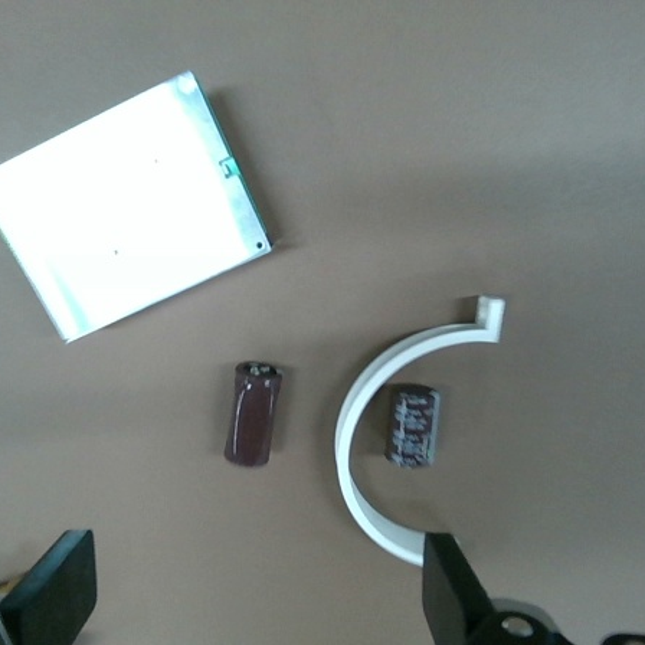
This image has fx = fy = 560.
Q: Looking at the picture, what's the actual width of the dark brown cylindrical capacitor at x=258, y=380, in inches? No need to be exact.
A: Somewhere near 1in.
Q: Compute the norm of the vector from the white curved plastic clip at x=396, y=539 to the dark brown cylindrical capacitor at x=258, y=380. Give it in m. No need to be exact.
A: Straight line: 0.15m.
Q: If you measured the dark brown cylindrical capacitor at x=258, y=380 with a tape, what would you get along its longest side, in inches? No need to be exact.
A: Roughly 3in at its longest.
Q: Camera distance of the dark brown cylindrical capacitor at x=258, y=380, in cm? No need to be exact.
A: That's 34cm.
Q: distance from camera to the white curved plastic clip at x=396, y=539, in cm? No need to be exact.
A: Approximately 38cm.
